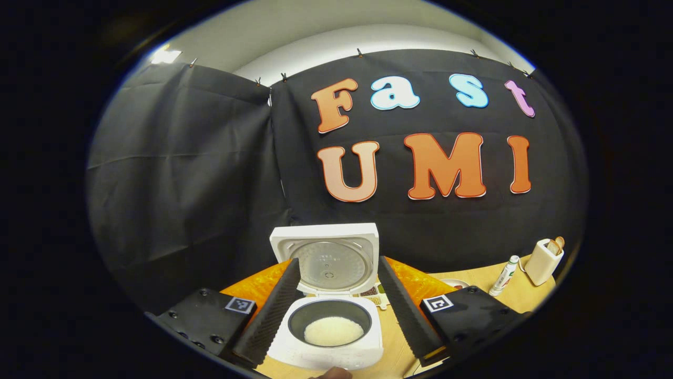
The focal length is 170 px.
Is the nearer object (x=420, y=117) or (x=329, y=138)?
(x=420, y=117)

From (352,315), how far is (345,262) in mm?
207

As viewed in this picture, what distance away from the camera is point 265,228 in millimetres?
856

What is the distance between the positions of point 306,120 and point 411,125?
0.61 metres

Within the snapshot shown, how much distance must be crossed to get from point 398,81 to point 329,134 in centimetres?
49.1

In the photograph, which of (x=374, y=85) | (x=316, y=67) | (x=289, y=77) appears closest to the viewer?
(x=374, y=85)

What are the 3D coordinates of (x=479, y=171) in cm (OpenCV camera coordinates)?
(60.1, -10.0, 51.0)

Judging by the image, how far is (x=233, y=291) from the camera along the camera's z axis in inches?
3.04

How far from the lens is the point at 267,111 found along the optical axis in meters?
1.01

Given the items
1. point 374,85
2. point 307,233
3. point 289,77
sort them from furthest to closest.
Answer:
1. point 289,77
2. point 374,85
3. point 307,233

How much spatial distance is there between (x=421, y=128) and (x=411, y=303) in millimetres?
740

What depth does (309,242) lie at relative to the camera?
13.07 inches

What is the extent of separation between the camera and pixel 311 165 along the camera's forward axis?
0.94 m

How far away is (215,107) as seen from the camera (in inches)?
23.86

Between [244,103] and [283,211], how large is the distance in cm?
84.1

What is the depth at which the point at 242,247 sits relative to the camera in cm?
69.2

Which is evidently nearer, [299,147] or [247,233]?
[247,233]

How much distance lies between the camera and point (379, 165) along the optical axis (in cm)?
73.0

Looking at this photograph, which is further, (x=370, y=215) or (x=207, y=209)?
(x=370, y=215)

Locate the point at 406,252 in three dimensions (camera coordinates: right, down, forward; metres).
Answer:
(0.338, 0.329, 0.717)

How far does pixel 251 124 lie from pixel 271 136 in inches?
7.00

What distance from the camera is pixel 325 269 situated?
1.176 feet

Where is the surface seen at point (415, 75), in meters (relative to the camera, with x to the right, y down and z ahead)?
(0.390, -0.655, 0.570)
